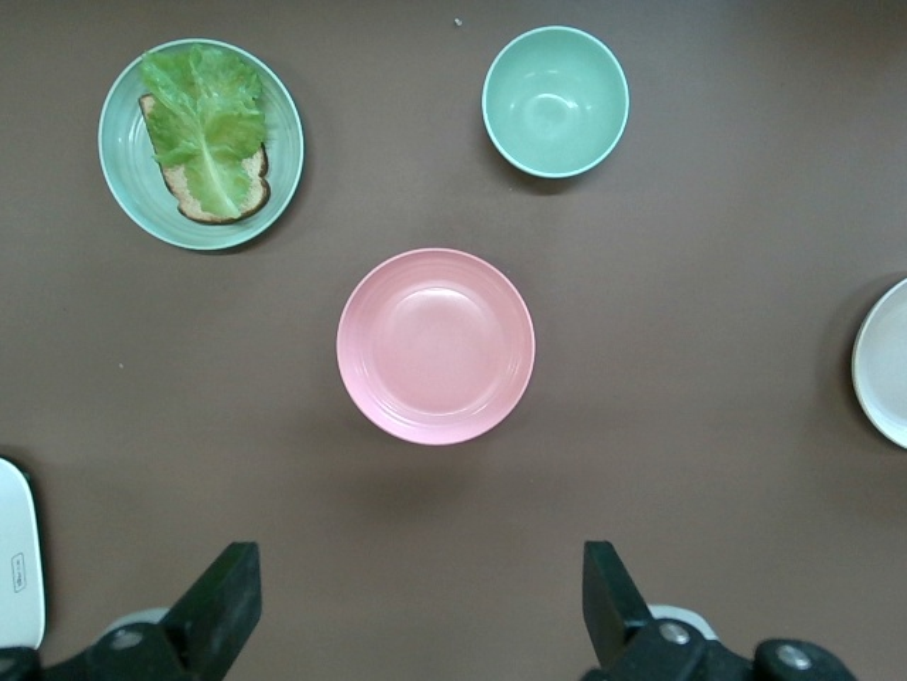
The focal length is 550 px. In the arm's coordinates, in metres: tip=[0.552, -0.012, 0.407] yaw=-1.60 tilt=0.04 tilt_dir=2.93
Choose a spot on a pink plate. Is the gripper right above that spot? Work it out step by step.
Pink plate: at (435, 339)
Spot straight below the gripper: (450, 357)
Gap right in the image ~ -0.016 m
Gap up in the image ~ 0.019 m
Image right, in the arm's axes = (cos(yaw), sin(yaw)) = (cos(-1.60), sin(-1.60)) = (-0.029, -1.000)
Image up, in the arm's axes = (-sin(yaw), cos(yaw)) = (1.000, -0.029)
Move = gap right * image right + gap up * image up = -0.016 * (-0.029, -1.000) + 0.019 * (1.000, -0.029) = (0.019, 0.015) m
Target = tip + move = (0.552, -0.012) + (0.019, 0.015) = (0.571, 0.003) m
Length of the move = sqrt(0.019**2 + 0.015**2) = 0.024 m
Lined up (within 0.02 m)? 0.024 >= 0.02, so no
